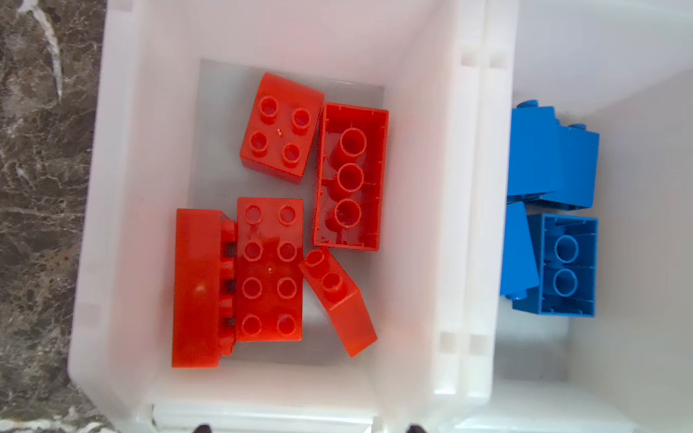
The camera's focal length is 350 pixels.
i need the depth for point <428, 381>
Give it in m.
0.113 m or so.
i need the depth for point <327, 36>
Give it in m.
0.158 m or so.
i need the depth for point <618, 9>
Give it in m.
0.141 m or so.
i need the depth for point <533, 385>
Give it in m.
0.197 m or so.
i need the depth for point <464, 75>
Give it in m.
0.125 m or so.
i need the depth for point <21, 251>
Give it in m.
0.156 m or so.
